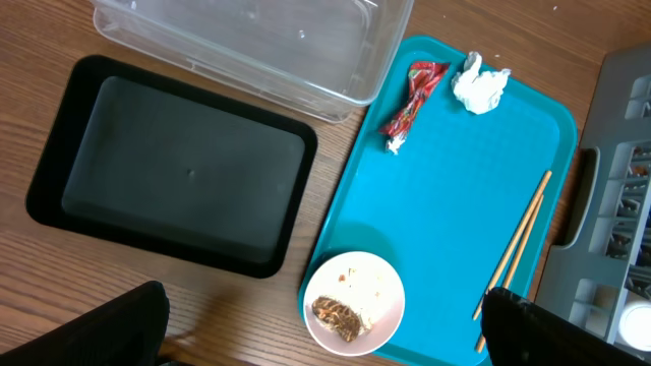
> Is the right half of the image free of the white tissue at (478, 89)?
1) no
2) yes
1) no
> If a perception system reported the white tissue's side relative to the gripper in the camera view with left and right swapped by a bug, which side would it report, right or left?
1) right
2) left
2) left
